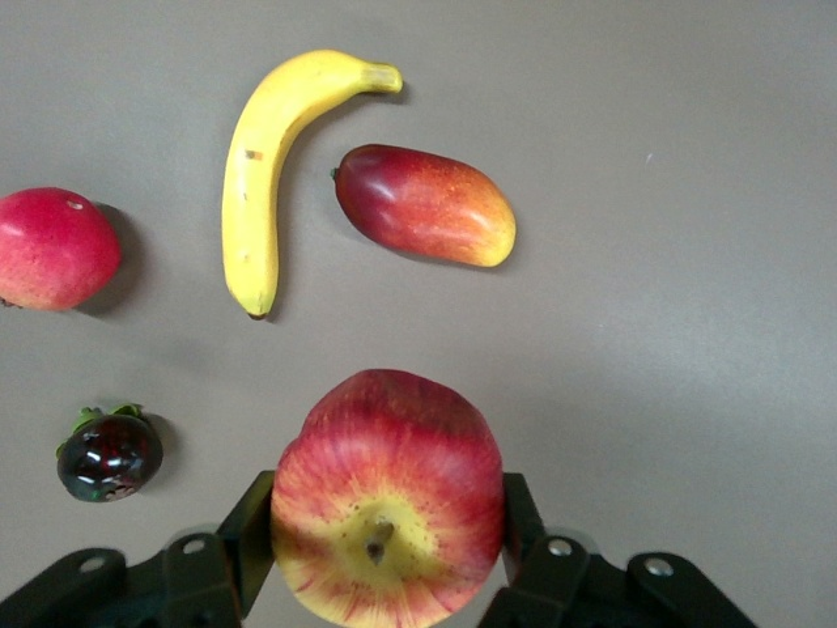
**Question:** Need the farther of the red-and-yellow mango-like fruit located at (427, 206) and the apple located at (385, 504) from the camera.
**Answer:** the red-and-yellow mango-like fruit

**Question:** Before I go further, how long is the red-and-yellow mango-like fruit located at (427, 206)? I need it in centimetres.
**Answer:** 11.6 cm

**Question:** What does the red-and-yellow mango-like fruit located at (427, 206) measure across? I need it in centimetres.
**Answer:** 6.3 cm

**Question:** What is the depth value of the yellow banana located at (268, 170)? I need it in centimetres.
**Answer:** 32.8 cm

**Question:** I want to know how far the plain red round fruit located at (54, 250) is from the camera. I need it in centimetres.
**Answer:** 30.5 cm

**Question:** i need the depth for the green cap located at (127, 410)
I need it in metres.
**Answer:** 0.370 m

